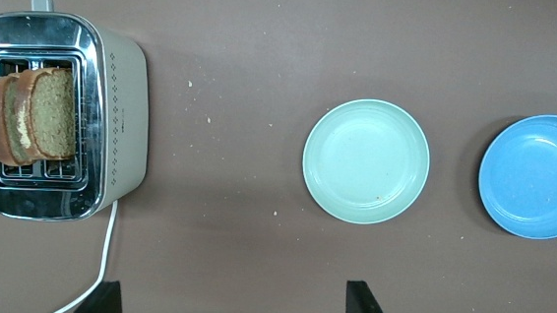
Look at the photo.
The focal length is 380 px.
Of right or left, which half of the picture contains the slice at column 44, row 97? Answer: Left.
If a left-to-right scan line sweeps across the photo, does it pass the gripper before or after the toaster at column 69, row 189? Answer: After.
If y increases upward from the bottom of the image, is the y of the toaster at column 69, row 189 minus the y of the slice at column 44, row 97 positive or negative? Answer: Negative.
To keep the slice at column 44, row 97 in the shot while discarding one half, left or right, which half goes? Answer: Right.
